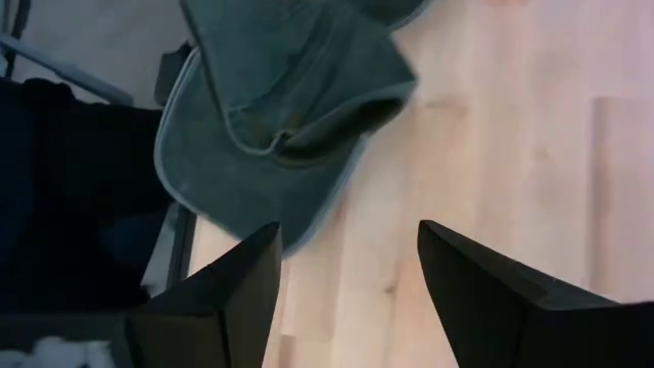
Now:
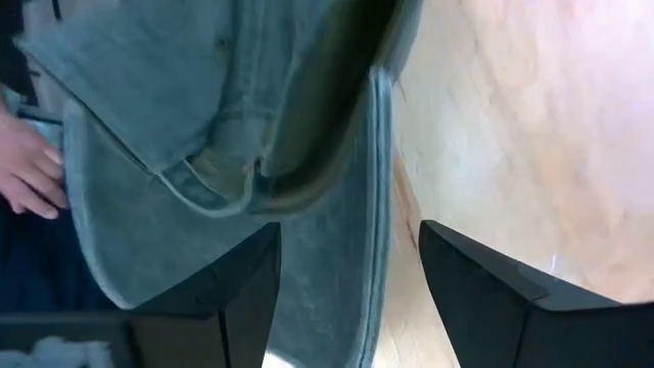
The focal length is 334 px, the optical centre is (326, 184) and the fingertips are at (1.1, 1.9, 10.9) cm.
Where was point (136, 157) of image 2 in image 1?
[216, 96]
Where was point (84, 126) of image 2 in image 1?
[196, 65]
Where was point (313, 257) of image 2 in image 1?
[289, 194]
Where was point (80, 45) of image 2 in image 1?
[218, 20]
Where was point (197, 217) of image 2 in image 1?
[232, 145]
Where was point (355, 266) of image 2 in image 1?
[313, 209]
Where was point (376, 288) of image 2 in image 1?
[321, 218]
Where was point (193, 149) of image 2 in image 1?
[244, 107]
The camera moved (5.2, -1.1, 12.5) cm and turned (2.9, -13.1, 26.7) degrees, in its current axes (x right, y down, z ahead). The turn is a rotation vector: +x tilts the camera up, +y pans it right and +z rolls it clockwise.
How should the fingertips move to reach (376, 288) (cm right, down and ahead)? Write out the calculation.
Match in image 1: (321, 218)
Lens distortion: small
Corrected for the turn = (321, 218) rotated by (-2.9, 13.1, -26.7) degrees = (416, 216)
Parallax in y = 216 − 288 = -72 px
Pixels from centre = 216 − 184 = 32 px
Depth = (focal length × move down − pixels from centre × move ahead) ÷ parallax = (334 × (-1.1) − 32 × 12.5) ÷ (-72) = (-367.4 − 400) ÷ (-72) = -767.4 ÷ (-72) = 10.7 cm
Right of the camera = (x − centre x) × depth ÷ focal length = (376 − 326) × 10.7 ÷ 334 = 1.6 cm
Down from the camera = (y − centre y) × depth ÷ focal length = (288 − 184) × 10.7 ÷ 334 = 3.3 cm
From the fingertips = (right, down, depth) − fingertips = (1.6, 3.3, 10.7) − (1.1, 1.9, 10.9) = (0.5, 1.4, -0.2) cm
Would closing now pinch that exact spot? maybe
